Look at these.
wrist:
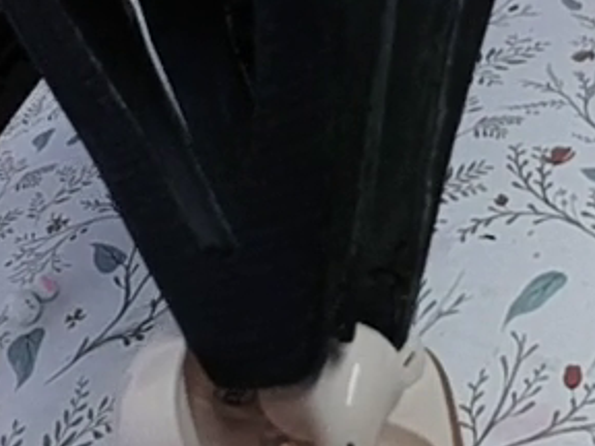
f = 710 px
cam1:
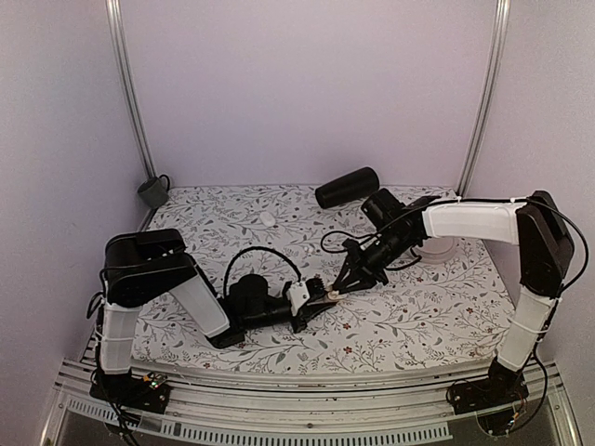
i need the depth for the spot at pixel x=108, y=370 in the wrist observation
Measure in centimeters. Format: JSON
{"answer_cm": 25.5}
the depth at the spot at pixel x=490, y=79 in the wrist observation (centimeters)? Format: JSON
{"answer_cm": 32.1}
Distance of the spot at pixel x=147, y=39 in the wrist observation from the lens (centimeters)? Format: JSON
{"answer_cm": 8.9}
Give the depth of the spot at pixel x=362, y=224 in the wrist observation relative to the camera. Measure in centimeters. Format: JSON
{"answer_cm": 7.6}
